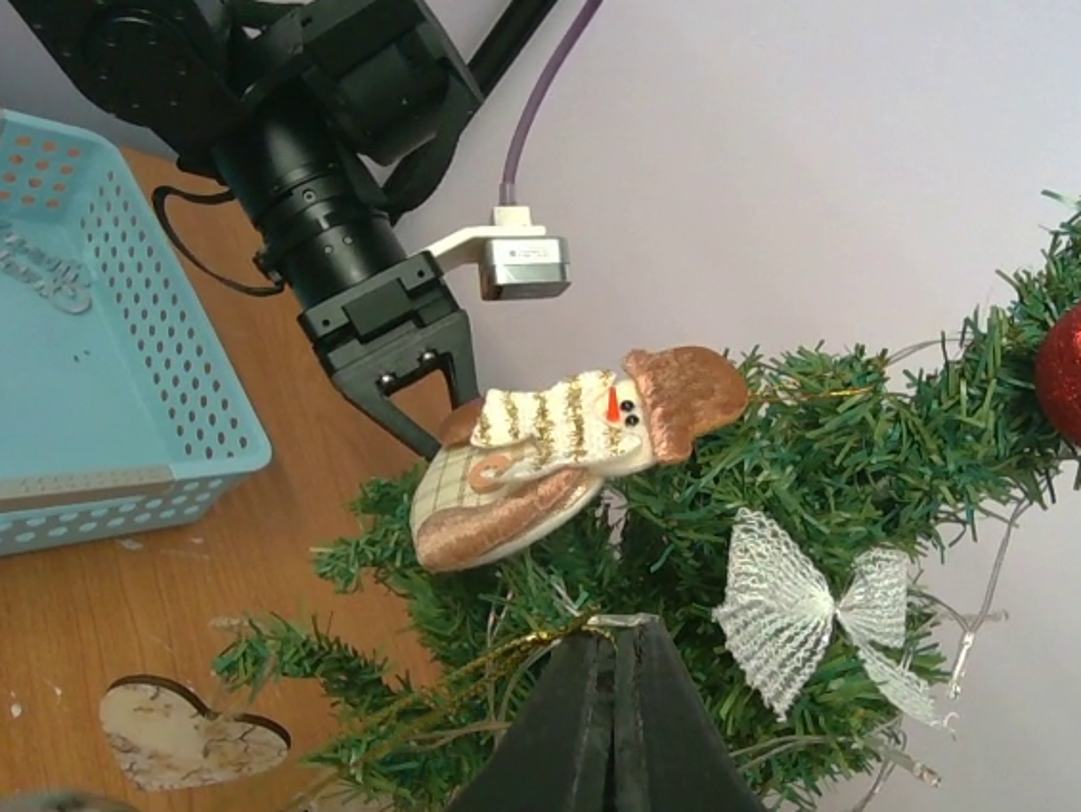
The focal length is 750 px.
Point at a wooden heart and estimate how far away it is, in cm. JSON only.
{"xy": [167, 742], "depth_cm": 30.9}
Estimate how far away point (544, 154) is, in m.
0.816
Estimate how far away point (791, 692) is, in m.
0.202
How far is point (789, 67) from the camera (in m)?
0.657
